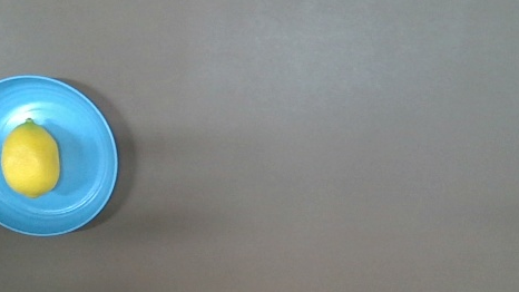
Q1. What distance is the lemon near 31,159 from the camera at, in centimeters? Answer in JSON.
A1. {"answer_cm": 48.8}

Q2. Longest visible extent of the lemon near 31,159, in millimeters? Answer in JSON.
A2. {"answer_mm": 92}

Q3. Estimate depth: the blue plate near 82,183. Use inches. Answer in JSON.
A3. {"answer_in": 21.5}

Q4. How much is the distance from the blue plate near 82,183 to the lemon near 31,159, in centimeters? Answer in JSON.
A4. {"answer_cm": 7.4}

